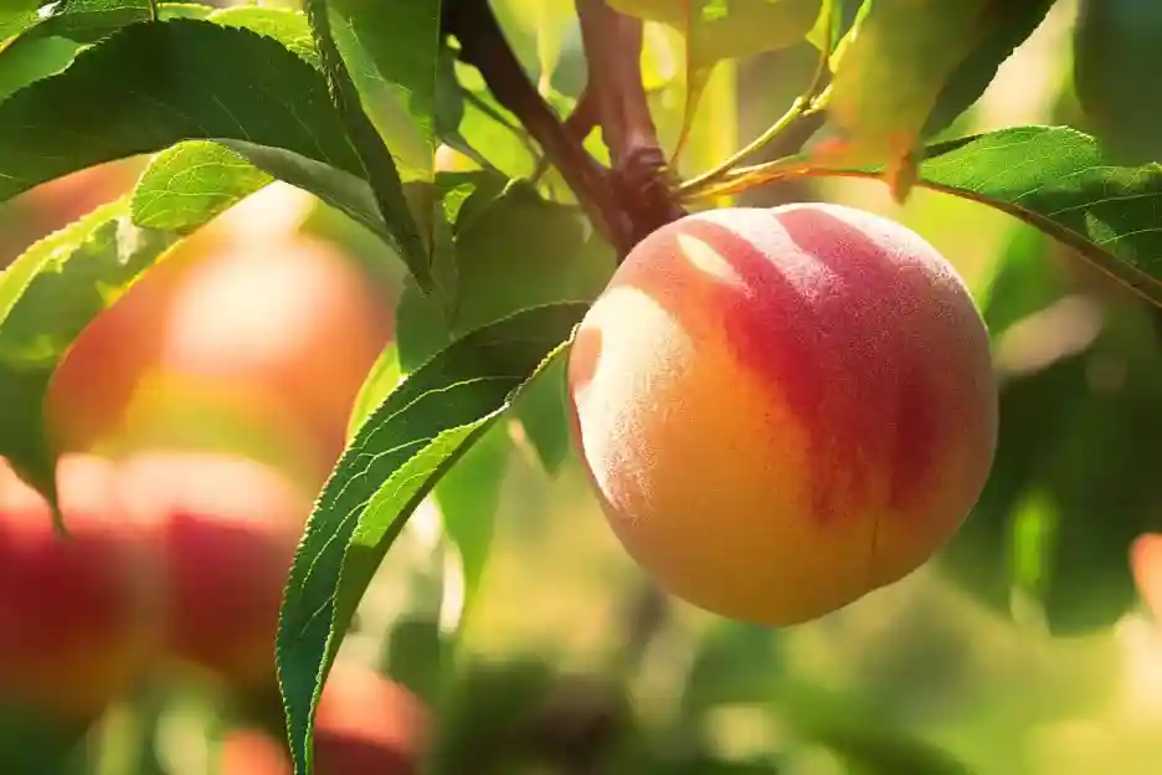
Q: In the real world, how wide is the peach at pixel (x=783, y=405)?
A: around 6.7 centimetres
Q: Measure the sunlit leaf at pixel (x=193, y=185) to the peach at pixel (x=783, y=405), straight line.
A: around 11.4 centimetres
Q: Tell me the distance from the camera to the sunlit leaf at pixel (x=193, y=185).
A: around 30.0 centimetres
Q: Distance of the green leaf at pixel (x=509, y=282) from the lens?
A: around 34.4 centimetres
